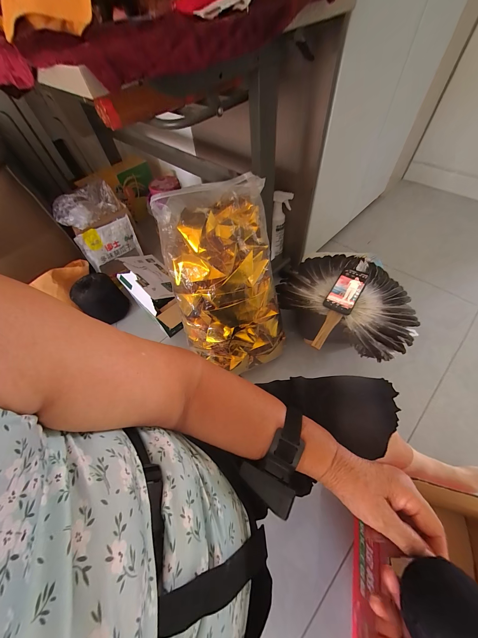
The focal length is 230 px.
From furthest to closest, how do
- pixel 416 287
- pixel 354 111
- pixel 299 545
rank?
pixel 416 287, pixel 354 111, pixel 299 545

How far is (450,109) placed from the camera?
110.5 cm

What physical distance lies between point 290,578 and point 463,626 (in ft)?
1.712

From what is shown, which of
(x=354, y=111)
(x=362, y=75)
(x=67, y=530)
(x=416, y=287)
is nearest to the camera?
(x=67, y=530)

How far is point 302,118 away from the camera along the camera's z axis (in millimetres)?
658

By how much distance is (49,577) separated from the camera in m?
0.138

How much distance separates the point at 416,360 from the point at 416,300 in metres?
0.234

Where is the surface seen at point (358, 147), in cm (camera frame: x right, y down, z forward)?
(45.1, -64.3, 87.6)

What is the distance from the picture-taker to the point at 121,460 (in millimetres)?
202

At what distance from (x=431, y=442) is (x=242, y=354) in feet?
1.855

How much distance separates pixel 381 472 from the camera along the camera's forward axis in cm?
25.6

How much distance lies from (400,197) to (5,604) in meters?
1.711

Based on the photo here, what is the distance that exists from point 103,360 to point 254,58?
1.739ft

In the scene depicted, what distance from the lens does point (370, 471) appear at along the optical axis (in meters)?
0.254

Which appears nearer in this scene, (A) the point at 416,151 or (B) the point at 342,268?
(B) the point at 342,268

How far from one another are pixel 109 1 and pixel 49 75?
14.4 centimetres

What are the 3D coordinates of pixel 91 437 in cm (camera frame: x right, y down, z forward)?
(-13.1, 10.6, 20.8)

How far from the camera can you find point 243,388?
0.302m

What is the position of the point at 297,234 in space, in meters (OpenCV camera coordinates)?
(0.232, -0.331, 0.918)

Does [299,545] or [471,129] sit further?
[471,129]

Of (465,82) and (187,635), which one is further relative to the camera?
(465,82)

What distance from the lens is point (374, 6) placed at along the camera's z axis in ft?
1.770

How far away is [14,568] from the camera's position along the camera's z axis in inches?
4.85
